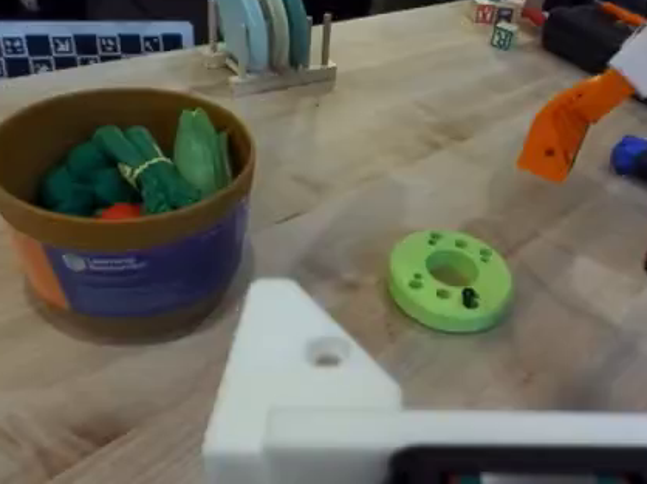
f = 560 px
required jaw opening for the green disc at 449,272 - 0.087 m
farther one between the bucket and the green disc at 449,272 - The green disc
